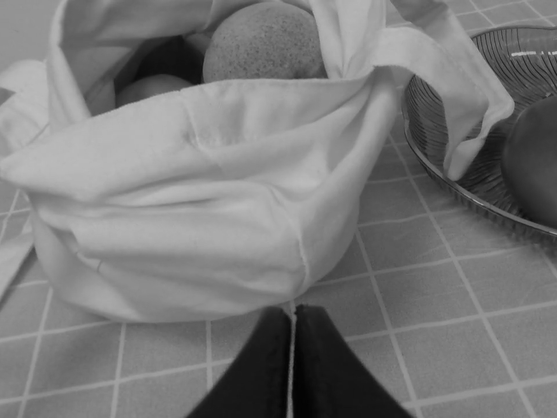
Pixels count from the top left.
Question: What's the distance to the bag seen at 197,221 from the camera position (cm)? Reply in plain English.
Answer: Depth: 20.0 cm.

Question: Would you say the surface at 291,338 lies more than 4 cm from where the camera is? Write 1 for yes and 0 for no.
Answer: 1

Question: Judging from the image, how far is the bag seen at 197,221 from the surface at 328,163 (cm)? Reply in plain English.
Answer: roughly 6.0 cm

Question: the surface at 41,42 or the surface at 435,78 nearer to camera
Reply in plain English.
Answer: It looks like the surface at 435,78 is nearer.

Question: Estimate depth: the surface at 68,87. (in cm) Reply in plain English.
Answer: Close to 22.4 cm.

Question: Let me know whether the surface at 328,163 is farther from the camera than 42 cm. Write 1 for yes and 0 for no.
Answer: 0

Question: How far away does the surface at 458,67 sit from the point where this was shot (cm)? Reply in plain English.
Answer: Approximately 22.9 cm.

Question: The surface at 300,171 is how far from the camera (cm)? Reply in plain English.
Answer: Roughly 21.5 cm from the viewpoint.

